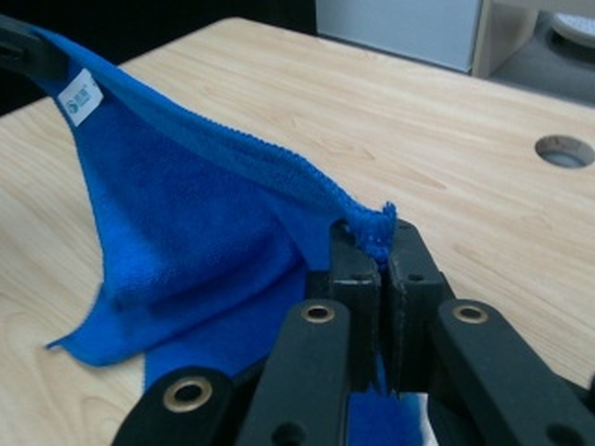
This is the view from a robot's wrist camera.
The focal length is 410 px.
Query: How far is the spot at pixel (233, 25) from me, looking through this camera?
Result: Looks like 646 mm.
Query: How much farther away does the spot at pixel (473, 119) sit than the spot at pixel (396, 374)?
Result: I'd say 309 mm.
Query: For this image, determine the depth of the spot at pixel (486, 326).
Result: Around 64 mm.
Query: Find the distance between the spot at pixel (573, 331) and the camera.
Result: It's 226 mm away.
